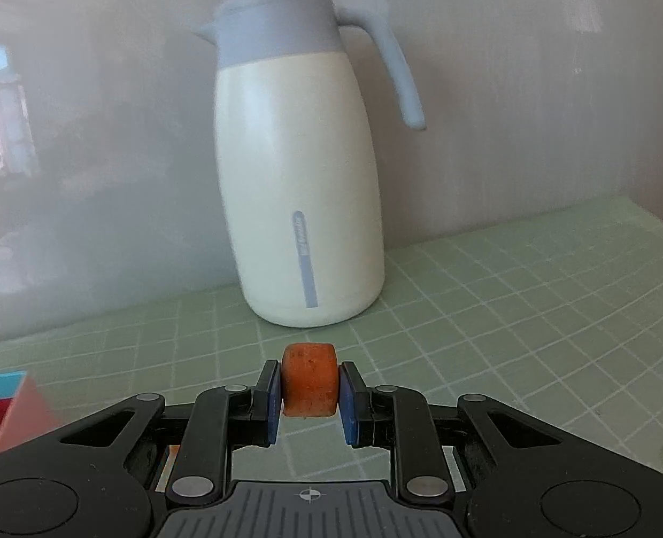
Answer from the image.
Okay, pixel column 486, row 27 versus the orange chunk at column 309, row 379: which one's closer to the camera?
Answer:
Closer: the orange chunk at column 309, row 379
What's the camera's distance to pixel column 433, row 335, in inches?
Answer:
Looks like 11.5 in.
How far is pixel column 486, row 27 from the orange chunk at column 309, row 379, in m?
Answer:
Somewhere around 0.440 m.
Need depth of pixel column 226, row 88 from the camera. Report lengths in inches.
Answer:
Roughly 10.0 in.
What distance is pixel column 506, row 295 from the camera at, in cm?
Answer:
I'd estimate 32.6 cm.
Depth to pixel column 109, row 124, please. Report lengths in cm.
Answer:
32.4 cm or so.
